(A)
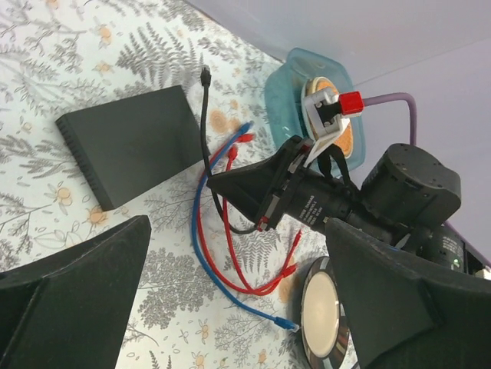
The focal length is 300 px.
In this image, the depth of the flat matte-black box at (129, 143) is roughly 319 mm.
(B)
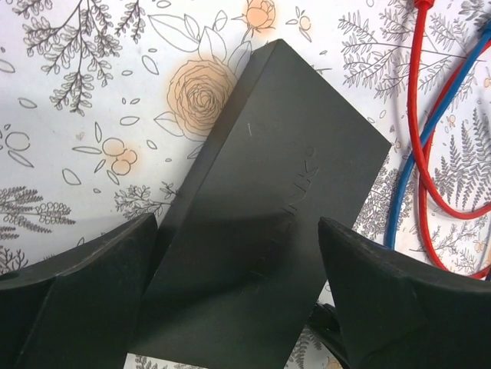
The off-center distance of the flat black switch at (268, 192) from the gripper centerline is 16 mm to the right.
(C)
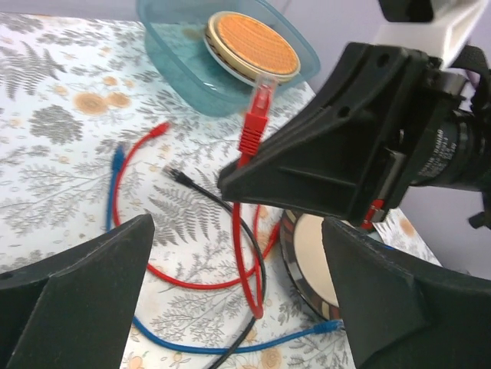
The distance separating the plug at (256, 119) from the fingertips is 56 mm.
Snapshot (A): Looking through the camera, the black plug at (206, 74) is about 462 mm away.
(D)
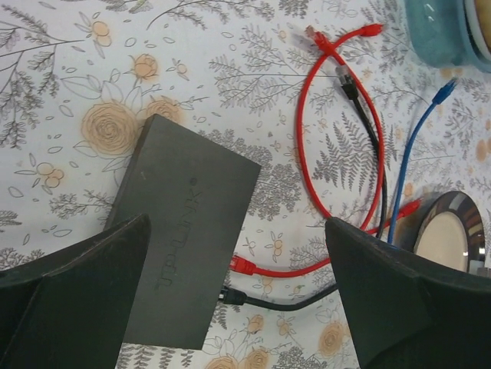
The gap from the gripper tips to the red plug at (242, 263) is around 125 mm.
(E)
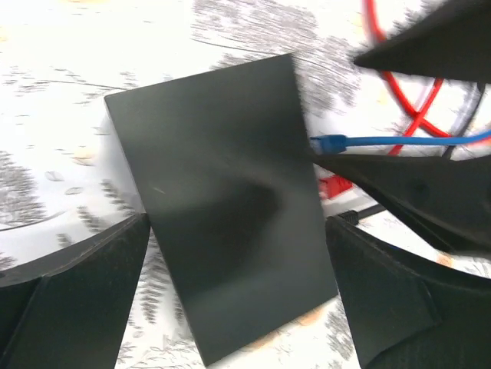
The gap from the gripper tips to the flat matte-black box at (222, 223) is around 17 mm.
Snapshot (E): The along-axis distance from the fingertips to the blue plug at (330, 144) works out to 59 mm.
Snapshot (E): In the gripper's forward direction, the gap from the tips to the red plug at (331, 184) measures 52 mm.
